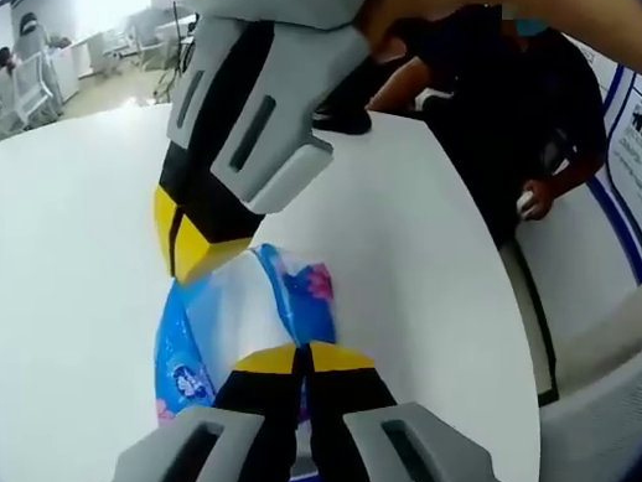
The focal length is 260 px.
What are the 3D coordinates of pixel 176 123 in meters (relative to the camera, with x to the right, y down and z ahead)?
(-0.061, -0.050, 0.091)

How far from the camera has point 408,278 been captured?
0.22 meters

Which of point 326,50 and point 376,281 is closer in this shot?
point 326,50

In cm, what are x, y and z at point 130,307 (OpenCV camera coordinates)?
(-14.7, 5.5, 16.0)

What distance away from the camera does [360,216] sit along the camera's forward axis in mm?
254

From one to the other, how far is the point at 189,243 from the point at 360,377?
81mm

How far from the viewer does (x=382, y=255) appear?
0.23 m

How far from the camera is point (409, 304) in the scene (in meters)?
0.20

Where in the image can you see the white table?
[35, 279]

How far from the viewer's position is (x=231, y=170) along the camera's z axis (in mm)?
79

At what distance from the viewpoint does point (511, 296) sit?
0.22 metres

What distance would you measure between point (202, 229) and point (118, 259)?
16.2 centimetres

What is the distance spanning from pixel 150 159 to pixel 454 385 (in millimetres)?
391

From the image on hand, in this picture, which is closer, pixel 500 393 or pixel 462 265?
pixel 500 393

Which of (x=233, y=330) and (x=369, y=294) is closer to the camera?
(x=233, y=330)

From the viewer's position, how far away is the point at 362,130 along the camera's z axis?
1.140 ft

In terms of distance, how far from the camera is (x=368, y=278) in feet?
0.70

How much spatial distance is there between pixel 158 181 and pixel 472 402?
369mm

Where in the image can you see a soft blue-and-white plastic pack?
(252,316)
